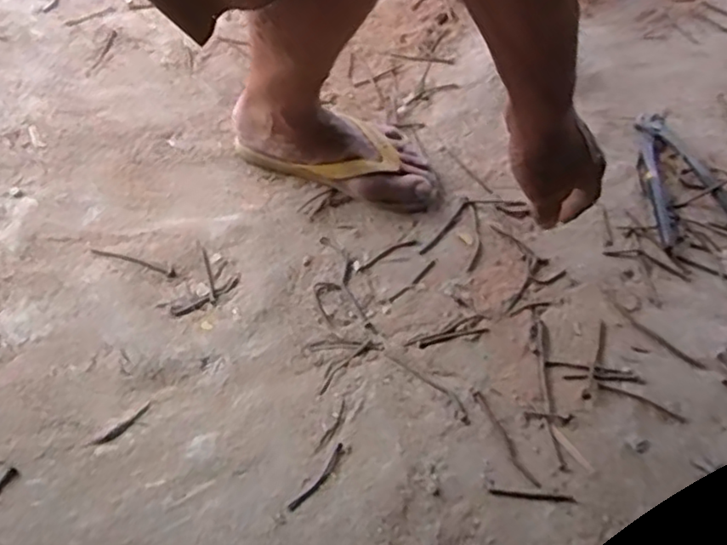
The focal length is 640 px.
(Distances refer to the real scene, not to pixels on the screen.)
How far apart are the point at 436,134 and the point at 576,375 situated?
35.5cm

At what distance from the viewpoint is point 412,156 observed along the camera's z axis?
75.9 centimetres

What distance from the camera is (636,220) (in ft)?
2.46

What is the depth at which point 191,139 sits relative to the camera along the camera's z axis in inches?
30.58

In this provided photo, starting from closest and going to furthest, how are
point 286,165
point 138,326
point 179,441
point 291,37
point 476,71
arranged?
1. point 291,37
2. point 179,441
3. point 138,326
4. point 286,165
5. point 476,71

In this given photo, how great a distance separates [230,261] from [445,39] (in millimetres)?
468

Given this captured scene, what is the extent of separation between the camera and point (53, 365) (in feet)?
2.00

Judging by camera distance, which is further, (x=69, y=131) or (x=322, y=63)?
(x=69, y=131)

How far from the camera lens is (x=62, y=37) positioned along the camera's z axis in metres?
0.90

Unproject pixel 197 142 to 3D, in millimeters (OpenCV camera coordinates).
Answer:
(-202, -158, 775)

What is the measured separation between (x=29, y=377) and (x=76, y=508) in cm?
14.3

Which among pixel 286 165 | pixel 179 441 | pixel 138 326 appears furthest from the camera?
pixel 286 165

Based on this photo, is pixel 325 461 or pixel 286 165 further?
pixel 286 165

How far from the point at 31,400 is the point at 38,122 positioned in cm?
38.0

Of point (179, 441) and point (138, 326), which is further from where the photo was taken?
point (138, 326)

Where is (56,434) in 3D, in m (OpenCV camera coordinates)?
(-0.275, 0.145, 0.569)

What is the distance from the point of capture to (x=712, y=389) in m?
0.62

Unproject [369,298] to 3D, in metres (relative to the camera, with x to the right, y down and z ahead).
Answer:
(0.006, 0.028, 0.666)

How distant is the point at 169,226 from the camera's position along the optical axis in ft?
2.31

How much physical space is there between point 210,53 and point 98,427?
534 mm

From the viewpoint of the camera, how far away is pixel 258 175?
29.67 inches

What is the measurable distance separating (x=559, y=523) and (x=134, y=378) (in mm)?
404

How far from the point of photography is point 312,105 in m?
0.67
